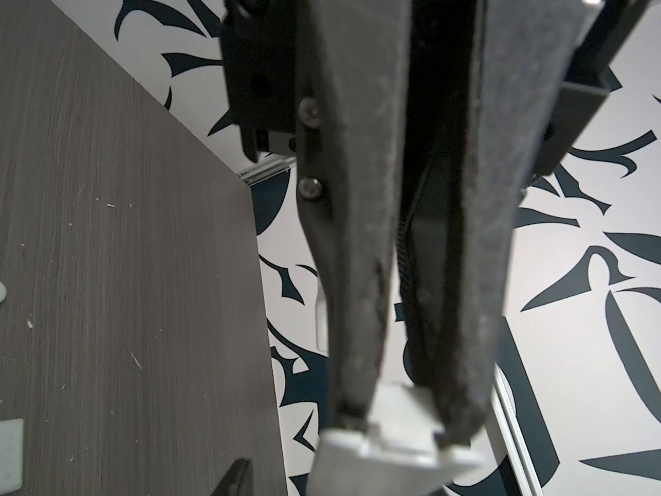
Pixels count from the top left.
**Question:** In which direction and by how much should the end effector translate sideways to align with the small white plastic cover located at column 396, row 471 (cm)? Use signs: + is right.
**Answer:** 1.1

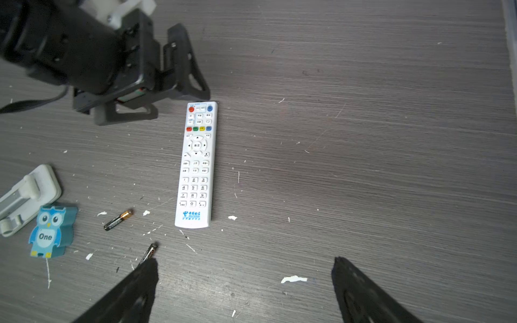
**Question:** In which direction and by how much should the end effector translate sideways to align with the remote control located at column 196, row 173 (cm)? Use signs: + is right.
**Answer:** -7.2

